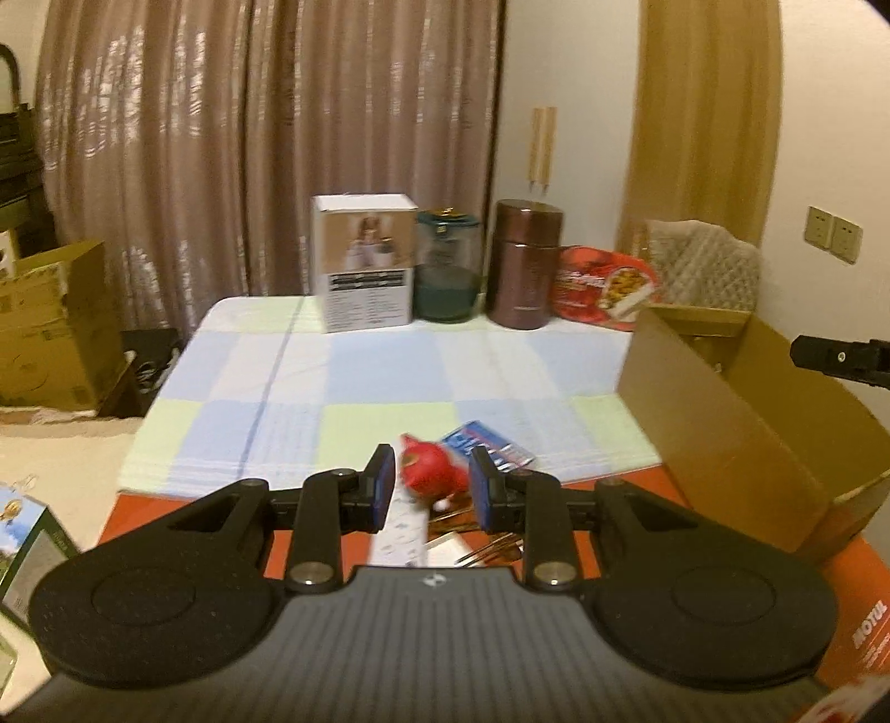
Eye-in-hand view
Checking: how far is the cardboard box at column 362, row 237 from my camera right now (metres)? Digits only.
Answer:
0.545
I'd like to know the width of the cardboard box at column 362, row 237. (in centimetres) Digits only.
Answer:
14.3
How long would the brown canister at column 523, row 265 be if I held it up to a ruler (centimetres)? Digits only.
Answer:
20.1
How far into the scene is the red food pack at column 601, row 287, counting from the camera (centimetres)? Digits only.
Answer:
66.9
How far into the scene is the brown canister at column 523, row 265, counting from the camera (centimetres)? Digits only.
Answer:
61.3
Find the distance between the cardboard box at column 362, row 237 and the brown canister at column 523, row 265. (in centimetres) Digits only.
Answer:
24.4
